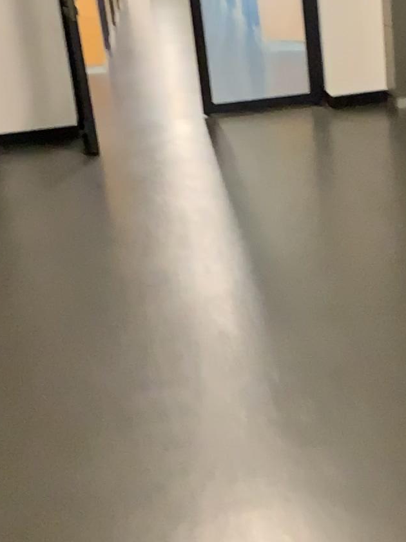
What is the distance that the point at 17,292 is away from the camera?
4.51m

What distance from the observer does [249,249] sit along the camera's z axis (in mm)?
4637

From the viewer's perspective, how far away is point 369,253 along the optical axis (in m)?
4.39

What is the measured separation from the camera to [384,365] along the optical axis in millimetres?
3345

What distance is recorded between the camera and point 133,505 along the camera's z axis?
8.96 feet

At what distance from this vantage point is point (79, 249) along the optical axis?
16.3 ft

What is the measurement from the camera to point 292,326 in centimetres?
375

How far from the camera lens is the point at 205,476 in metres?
2.82

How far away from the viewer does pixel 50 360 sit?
3767 mm
